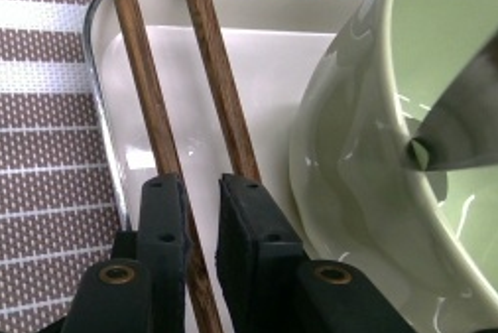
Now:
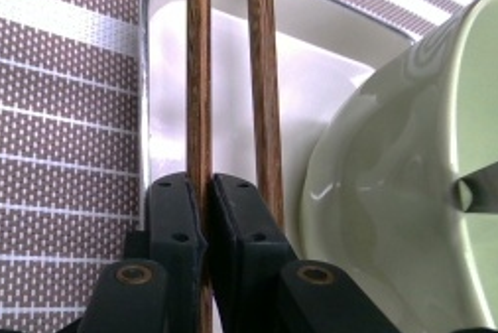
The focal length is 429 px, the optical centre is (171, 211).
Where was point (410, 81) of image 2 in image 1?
[350, 45]
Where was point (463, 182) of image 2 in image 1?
[416, 142]
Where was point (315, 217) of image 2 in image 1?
[305, 204]
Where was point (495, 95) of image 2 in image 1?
[471, 29]
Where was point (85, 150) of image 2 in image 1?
[55, 194]
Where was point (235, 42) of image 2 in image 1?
[189, 48]
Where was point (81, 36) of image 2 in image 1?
[30, 88]
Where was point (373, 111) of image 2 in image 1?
[325, 84]
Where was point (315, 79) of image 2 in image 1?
[282, 63]
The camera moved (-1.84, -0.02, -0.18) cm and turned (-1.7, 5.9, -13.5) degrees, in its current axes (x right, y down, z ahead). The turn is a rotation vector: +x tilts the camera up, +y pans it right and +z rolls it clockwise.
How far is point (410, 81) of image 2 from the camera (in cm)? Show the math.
Match in image 1: (350, 45)
Lens distortion: small
With the camera's turn undone = (350, 45) rotated by (1.7, -5.9, 13.5) degrees = (336, 78)
Shift in x = 336 − 410 = -74 px
Pixels from centre = 336 − 171 = 165 px
Depth = (focal length × move right − pixels from centre × move ahead) / shift = (429 × (-1.84) − 165 × (-0.18)) / (-74) = (-789.36 − (-29.7)) / (-74) = -759.66 / (-74) = 10.3 cm
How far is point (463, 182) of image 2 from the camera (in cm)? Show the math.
Match in image 1: (416, 142)
Lens distortion: small
With the camera's turn undone = (416, 142) rotated by (1.7, -5.9, 13.5) degrees = (372, 184)
Shift in x = 372 − 463 = -91 px
Pixels from centre = 372 − 171 = 201 px
Depth = (focal length × move right − pixels from centre × move ahead) / shift = (429 × (-1.84) − 201 × (-0.18)) / (-91) = (-789.36 − (-36.18)) / (-91) = -753.18 / (-91) = 8.3 cm
